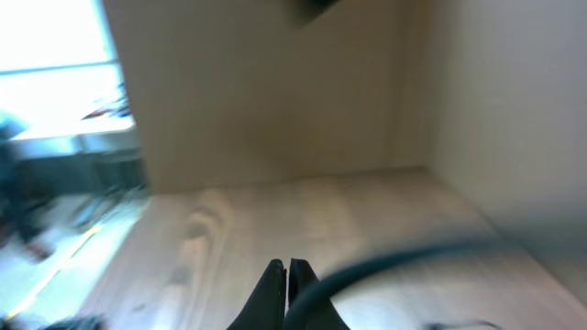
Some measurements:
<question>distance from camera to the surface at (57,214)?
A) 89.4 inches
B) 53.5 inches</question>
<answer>A) 89.4 inches</answer>
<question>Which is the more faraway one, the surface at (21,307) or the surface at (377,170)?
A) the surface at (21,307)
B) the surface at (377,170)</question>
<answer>A) the surface at (21,307)</answer>
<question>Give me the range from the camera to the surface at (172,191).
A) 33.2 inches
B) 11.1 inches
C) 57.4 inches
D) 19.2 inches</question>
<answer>A) 33.2 inches</answer>
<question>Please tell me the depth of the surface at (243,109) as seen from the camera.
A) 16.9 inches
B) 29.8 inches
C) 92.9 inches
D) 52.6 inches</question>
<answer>B) 29.8 inches</answer>
